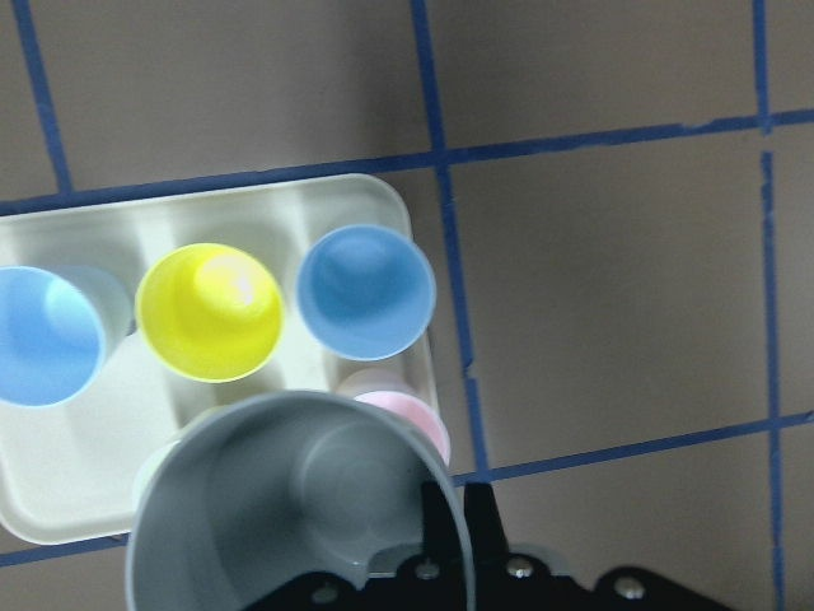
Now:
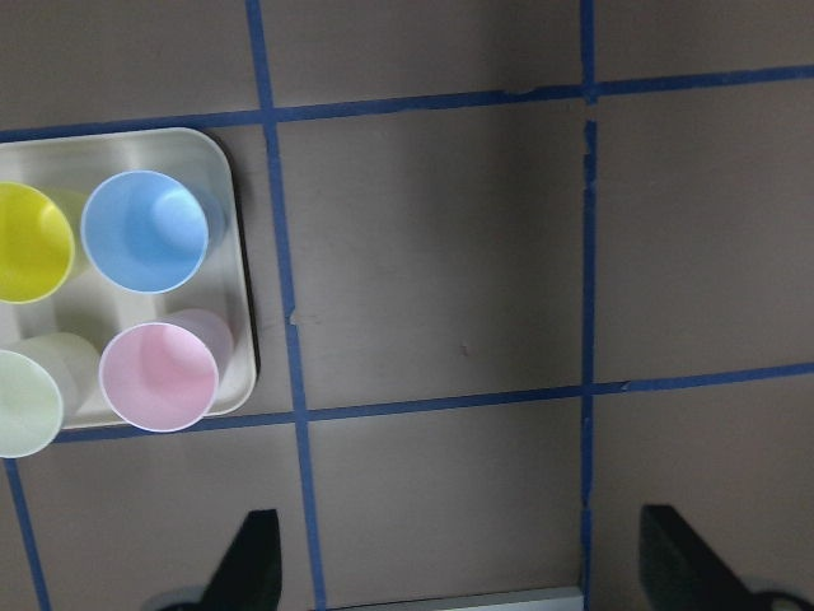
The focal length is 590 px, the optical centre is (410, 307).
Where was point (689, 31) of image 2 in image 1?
out of view
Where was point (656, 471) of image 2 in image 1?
out of view
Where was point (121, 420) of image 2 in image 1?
hidden
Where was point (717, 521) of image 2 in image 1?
out of view
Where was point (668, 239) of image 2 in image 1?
out of view
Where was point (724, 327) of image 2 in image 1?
out of view
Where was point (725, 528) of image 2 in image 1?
out of view
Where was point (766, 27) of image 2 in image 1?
out of view
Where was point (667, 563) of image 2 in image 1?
on the gripper
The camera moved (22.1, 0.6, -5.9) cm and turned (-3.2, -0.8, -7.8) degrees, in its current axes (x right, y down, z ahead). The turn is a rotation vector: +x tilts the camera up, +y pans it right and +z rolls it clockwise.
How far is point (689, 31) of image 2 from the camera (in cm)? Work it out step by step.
Same point in image 1: out of view, so can't triangulate
Depth by eye ≈ 43.3 cm
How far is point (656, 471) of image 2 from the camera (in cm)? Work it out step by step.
Same point in image 1: out of view, so can't triangulate
Depth by eye ≈ 52.0 cm
